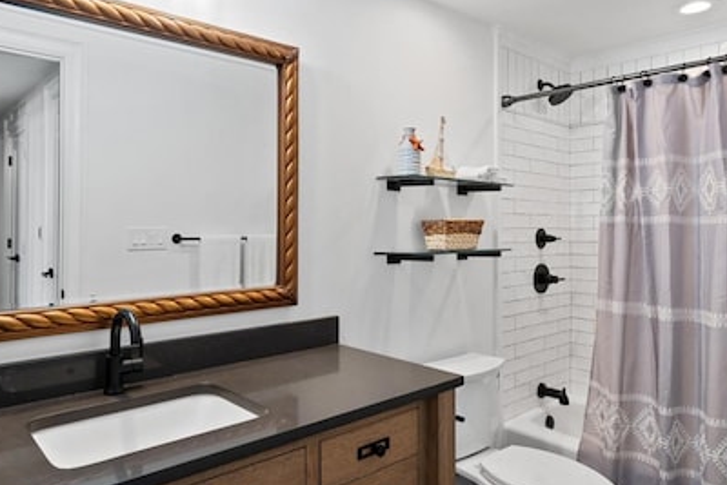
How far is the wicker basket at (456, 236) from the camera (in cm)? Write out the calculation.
Opposite edges: (421, 229), (483, 229)
Actual size ≈ 25.0 cm
Size in the image = 483 - 421 = 62 px
Focal length ≈ 530 px
Depth = focal length * actual size / size in the image = 530 * 25.0 / 62 = 213.7 cm
